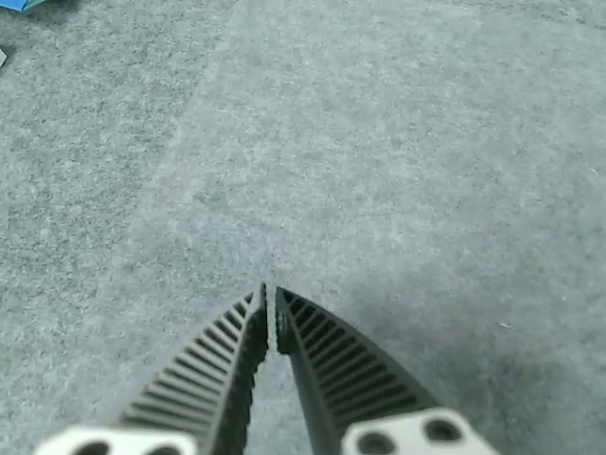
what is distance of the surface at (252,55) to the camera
About 11.4 in
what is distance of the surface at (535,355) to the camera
About 8.0 in
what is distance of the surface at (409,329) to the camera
About 8.3 in
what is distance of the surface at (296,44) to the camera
About 11.5 in
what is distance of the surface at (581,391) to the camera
About 7.7 in
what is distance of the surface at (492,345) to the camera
About 8.1 in
